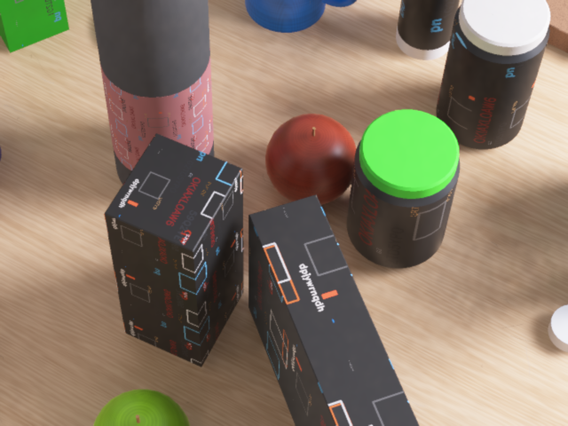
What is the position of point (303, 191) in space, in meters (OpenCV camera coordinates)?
(0.016, -0.018, 1.111)

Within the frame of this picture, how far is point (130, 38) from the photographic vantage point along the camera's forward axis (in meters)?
0.964

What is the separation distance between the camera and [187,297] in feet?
3.204

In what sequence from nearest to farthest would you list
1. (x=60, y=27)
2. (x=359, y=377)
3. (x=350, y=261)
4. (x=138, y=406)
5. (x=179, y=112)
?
(x=359, y=377)
(x=138, y=406)
(x=179, y=112)
(x=350, y=261)
(x=60, y=27)

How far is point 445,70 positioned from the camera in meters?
1.151

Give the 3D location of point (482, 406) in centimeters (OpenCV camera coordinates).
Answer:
(16.0, 15.5, 106.0)

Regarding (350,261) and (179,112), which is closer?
(179,112)

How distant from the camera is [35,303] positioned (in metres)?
1.100

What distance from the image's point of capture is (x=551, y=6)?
125.1 cm

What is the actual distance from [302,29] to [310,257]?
14.47 inches

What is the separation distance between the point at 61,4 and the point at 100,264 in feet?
0.858

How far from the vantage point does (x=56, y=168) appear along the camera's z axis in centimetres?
117.2

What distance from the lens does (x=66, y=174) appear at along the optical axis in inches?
46.01

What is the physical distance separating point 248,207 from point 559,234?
0.272 m

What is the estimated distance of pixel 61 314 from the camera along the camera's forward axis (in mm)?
1095

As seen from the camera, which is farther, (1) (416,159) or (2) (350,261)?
(2) (350,261)

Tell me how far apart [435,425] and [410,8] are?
0.384 metres
